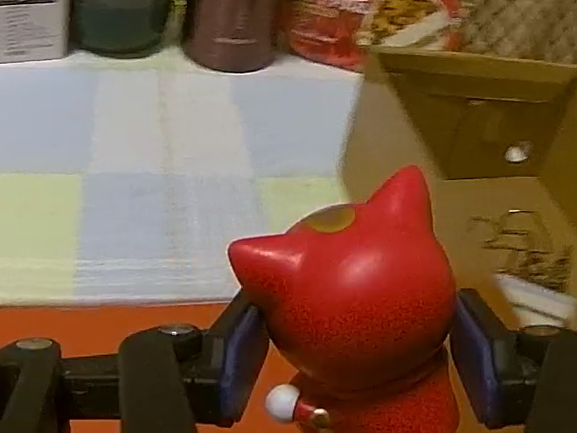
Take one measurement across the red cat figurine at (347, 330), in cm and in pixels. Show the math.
Actual span ≈ 3.9 cm
Endpoints: (278, 348), (453, 304)
Span in the image = sqrt((453 - 278)^2 + (348 - 304)^2) = 180 px
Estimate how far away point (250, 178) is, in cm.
55.2
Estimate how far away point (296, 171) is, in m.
0.573
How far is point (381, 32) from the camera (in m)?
0.736
